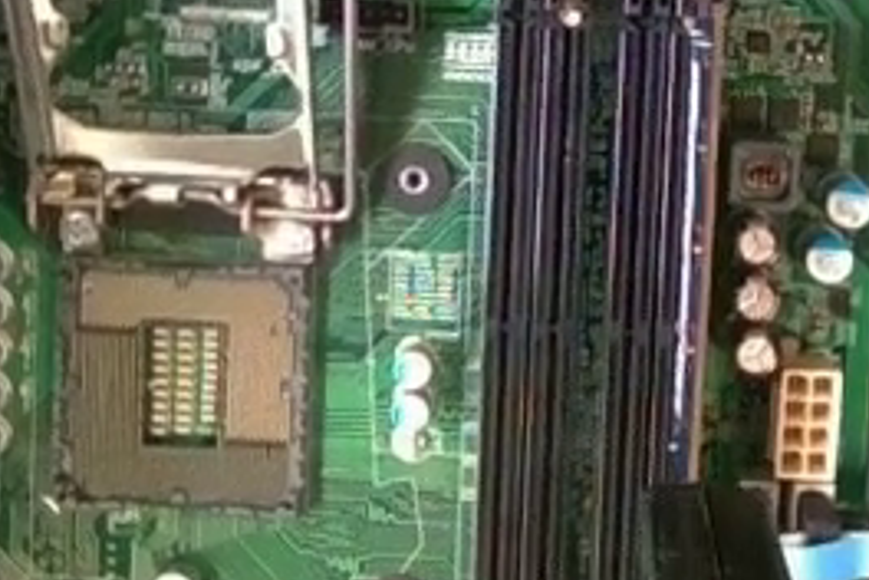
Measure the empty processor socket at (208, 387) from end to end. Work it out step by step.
Real size ≈ 4.0 cm
Edges: (68, 385), (305, 389)
Size in the image = sqrt((305 - 68)^2 + (389 - 385)^2) = 237 px
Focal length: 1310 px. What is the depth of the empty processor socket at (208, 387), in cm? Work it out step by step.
Depth = focal length * real size / size in the image = 1310 * 4.0 / 237 = 22.1 cm
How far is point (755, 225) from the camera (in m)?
0.210
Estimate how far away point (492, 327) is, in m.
0.215
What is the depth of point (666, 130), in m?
0.214
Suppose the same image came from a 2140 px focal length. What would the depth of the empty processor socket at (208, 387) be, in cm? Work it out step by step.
Depth = focal length * real size / size in the image = 2140 * 4.0 / 237 = 36.1 cm
